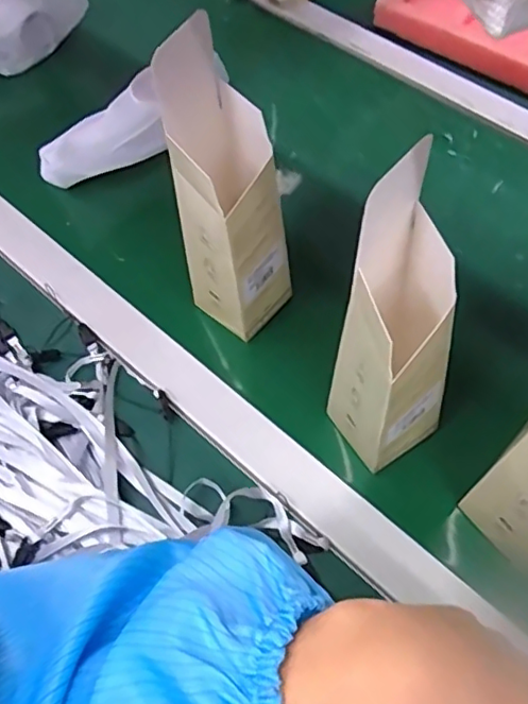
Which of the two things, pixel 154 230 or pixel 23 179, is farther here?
pixel 23 179

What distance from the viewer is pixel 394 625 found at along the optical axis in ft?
0.80

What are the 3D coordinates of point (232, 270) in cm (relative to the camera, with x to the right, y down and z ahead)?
(-2.2, -5.7, 43.0)

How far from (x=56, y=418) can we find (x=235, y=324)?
0.508ft

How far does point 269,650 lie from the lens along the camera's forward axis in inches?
9.91

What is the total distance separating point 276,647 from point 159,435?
24.8 centimetres

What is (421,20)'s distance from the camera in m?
0.71

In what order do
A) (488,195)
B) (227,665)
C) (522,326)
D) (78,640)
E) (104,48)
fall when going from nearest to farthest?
(227,665) < (78,640) < (522,326) < (488,195) < (104,48)

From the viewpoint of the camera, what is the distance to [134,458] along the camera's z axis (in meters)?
0.47

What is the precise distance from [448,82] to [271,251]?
41.3cm

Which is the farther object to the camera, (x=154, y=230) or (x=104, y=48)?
(x=104, y=48)

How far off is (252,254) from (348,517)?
0.20 metres

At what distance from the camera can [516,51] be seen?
0.68 metres

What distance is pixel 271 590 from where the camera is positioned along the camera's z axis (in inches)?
11.11

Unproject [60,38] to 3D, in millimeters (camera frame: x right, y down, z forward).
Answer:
(-256, -393, 767)

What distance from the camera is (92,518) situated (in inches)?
16.76

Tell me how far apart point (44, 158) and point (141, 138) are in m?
0.10

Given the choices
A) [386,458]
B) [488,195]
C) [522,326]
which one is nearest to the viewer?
[386,458]

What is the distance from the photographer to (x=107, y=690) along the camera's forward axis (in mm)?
274

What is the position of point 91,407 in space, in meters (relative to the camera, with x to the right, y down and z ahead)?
(-0.133, 0.043, 0.484)

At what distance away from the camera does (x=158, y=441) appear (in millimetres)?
478

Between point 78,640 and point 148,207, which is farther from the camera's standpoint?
point 148,207
